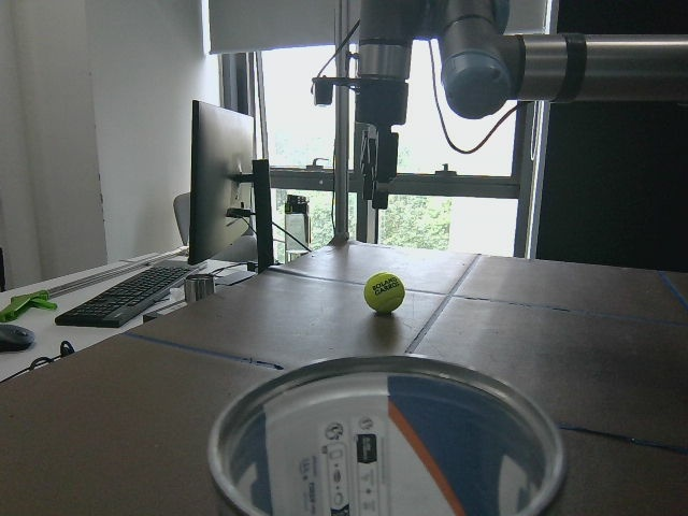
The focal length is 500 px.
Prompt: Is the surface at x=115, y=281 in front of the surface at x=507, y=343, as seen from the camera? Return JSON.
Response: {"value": false}

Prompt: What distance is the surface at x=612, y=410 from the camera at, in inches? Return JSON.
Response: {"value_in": 20.8}

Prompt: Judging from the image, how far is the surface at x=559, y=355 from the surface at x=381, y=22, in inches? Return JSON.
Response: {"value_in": 19.2}

